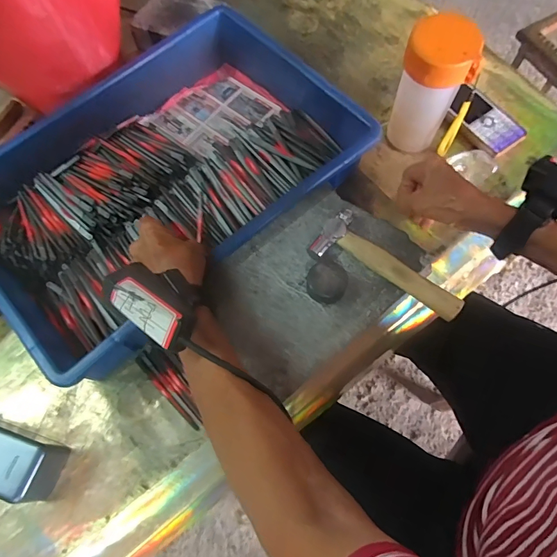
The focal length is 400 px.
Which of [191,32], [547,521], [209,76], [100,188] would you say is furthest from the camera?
[209,76]

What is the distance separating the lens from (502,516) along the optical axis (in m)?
0.28

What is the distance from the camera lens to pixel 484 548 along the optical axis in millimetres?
266

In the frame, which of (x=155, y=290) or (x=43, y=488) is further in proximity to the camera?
(x=43, y=488)

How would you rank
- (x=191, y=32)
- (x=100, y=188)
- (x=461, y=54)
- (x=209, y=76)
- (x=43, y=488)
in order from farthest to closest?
(x=209, y=76)
(x=191, y=32)
(x=100, y=188)
(x=461, y=54)
(x=43, y=488)

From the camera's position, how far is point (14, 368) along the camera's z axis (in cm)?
42.6

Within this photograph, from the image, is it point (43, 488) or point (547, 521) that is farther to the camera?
point (43, 488)

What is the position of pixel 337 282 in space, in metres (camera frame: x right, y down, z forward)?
(0.055, 0.006, 0.382)

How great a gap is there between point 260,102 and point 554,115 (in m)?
0.38

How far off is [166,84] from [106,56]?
0.317 ft

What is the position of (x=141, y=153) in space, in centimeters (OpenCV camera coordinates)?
(-16.9, -15.0, 50.7)

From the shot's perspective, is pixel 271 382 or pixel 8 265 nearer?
pixel 271 382

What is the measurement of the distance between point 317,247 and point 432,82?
0.669 feet

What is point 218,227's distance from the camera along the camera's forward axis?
0.46m

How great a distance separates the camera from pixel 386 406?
91.3cm

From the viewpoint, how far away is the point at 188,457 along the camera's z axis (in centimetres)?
38.3

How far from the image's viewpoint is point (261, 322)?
38.4 cm

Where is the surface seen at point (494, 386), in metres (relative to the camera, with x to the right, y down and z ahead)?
(0.249, 0.127, 0.458)

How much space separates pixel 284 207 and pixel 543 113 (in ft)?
1.24

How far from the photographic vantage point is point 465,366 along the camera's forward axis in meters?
0.47

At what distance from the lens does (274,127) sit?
496 mm

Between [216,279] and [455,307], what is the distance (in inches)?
8.99

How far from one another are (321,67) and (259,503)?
22.40 inches
